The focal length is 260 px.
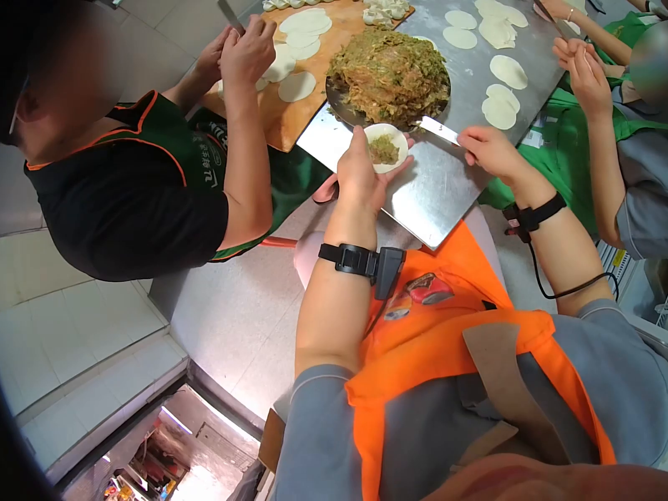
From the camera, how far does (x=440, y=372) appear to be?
0.700ft

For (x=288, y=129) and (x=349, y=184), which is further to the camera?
(x=288, y=129)

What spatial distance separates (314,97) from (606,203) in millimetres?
571

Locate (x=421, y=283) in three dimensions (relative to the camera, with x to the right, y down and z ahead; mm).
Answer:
(180, 69, 508)

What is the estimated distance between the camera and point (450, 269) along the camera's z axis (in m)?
0.511

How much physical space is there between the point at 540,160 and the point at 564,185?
0.266ft

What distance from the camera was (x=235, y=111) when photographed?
347mm

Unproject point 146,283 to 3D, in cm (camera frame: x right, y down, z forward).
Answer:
(-132.1, 21.0, 142.2)

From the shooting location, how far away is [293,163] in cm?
52.5

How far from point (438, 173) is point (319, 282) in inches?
11.53

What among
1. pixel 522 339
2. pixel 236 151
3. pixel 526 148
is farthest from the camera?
pixel 526 148

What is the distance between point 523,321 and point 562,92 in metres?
0.660

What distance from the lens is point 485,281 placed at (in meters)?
0.457

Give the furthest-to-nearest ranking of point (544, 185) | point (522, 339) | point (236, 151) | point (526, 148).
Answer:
point (526, 148)
point (236, 151)
point (544, 185)
point (522, 339)

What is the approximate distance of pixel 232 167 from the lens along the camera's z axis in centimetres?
37.4

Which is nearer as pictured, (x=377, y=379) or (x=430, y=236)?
(x=377, y=379)

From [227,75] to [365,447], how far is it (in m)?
0.509

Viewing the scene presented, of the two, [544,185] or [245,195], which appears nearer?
[544,185]

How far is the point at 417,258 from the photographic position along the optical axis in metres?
0.599

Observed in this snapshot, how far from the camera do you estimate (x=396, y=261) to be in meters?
0.320

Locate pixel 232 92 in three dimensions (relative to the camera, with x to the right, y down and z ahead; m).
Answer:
(-0.171, -0.249, 0.331)

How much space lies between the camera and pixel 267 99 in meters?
0.460

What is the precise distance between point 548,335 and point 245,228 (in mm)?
435
